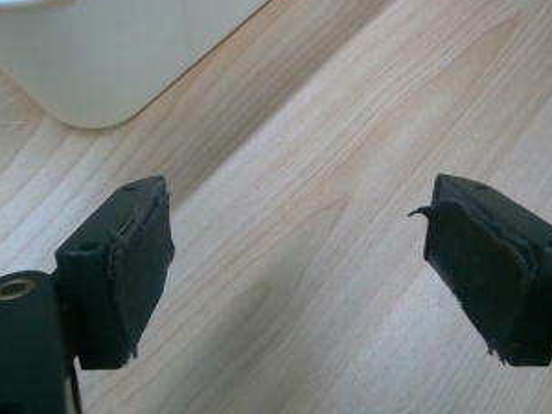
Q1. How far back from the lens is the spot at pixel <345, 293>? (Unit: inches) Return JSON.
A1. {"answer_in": 6.2}

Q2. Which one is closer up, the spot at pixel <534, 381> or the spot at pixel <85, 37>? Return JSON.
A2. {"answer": "spot at pixel <85, 37>"}

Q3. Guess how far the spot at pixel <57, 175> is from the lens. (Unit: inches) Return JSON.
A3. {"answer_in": 6.4}

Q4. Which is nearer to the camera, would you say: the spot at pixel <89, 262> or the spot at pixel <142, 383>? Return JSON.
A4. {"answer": "spot at pixel <89, 262>"}

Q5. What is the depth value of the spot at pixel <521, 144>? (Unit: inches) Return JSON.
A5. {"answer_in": 7.4}

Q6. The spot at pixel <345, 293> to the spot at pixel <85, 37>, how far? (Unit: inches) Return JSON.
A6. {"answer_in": 5.0}

